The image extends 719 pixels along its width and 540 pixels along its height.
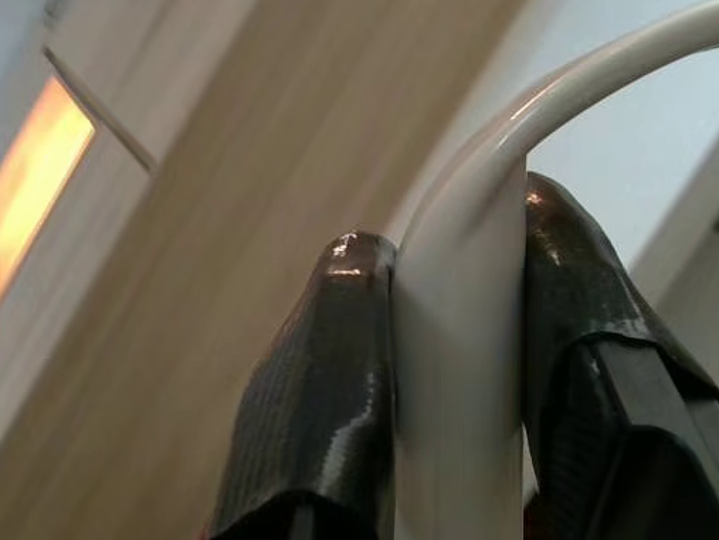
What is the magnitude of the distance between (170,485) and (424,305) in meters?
1.01

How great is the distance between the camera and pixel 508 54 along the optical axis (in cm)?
93.2

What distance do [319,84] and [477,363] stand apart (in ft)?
2.80

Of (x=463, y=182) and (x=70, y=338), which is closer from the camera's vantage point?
(x=463, y=182)

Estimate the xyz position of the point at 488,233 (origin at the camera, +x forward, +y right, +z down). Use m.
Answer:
(0.073, 0.016, -0.005)

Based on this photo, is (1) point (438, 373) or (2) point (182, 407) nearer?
(1) point (438, 373)

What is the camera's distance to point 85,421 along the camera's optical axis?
0.89m

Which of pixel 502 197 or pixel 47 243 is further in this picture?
pixel 47 243

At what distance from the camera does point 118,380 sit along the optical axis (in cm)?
88.8

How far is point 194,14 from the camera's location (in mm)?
922

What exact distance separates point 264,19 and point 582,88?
843mm

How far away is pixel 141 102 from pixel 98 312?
35.3cm

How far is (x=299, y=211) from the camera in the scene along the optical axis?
3.009 ft

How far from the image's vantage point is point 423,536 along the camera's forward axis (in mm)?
87

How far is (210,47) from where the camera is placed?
2.770 feet

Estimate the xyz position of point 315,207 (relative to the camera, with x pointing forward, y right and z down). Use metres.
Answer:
(0.925, -0.071, -0.102)

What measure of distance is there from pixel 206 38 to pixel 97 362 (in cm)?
51.6

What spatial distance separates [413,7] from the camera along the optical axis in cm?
88.7

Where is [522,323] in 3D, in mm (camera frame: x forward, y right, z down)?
(77, 22, 7)

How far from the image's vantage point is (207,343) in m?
0.92

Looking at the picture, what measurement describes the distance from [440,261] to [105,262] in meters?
0.85
